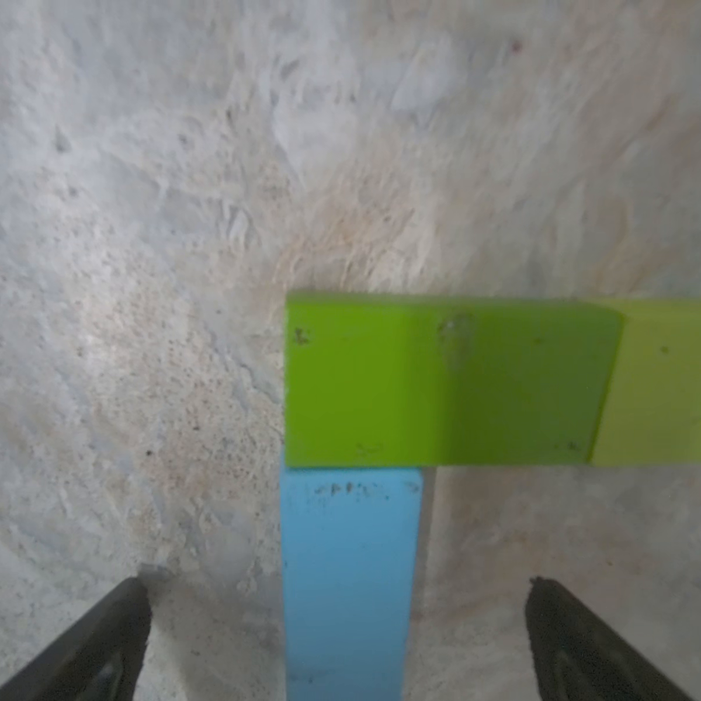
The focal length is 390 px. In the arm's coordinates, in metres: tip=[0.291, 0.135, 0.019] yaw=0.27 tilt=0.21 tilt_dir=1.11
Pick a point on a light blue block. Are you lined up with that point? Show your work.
Light blue block: at (347, 582)
Spot straight below the gripper: (338, 596)
Offset right in the picture ≈ 0.001 m
Offset up in the picture ≈ 0.009 m
Picture right, in the arm's axes = (cos(yaw), sin(yaw)) = (cos(0.27), sin(0.27)) = (0.964, 0.267)
Picture up, in the arm's axes = (-sin(yaw), cos(yaw)) = (-0.267, 0.964)
Move = offset right × picture right + offset up × picture up = 0.001 × (0.964, 0.267) + 0.009 × (-0.267, 0.964) = (-0.001, 0.009) m
New position = tip + move = (0.291, 0.135) + (-0.001, 0.009) = (0.290, 0.144) m
Distance to move = √((-0.001)² + 0.009²) = 0.009 m
Lined up (within 0.02 m)? 0.009 < 0.02, so yes
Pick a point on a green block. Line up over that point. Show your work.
Green block: at (441, 380)
Spot straight below the gripper: (338, 596)
Offset right in the picture ≈ 0.019 m
Offset up in the picture ≈ 0.052 m
Picture right, in the arm's axes = (cos(yaw), sin(yaw)) = (cos(0.27), sin(0.27)) = (0.964, 0.267)
Picture up, in the arm's axes = (-sin(yaw), cos(yaw)) = (-0.267, 0.964)
Move = offset right × picture right + offset up × picture up = 0.019 × (0.964, 0.267) + 0.052 × (-0.267, 0.964) = (0.004, 0.055) m
New position = tip + move = (0.291, 0.135) + (0.004, 0.055) = (0.295, 0.190) m
Distance to move = √(0.004² + 0.055²) = 0.055 m
Lined up already (within 0.02 m)? 0.055 ≥ 0.02, so no
